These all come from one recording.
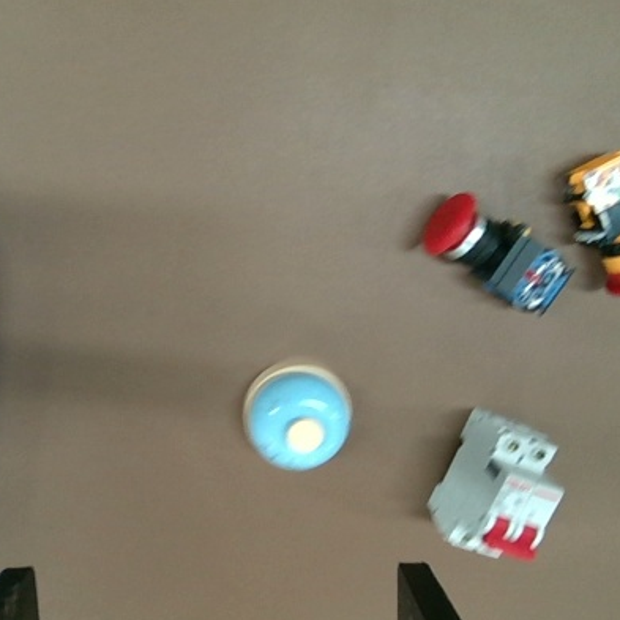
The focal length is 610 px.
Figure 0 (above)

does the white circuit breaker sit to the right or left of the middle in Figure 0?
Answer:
right
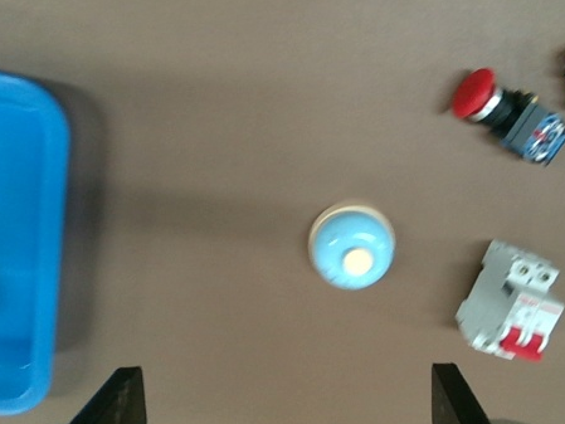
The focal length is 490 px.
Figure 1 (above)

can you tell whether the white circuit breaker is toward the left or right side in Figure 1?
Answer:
right
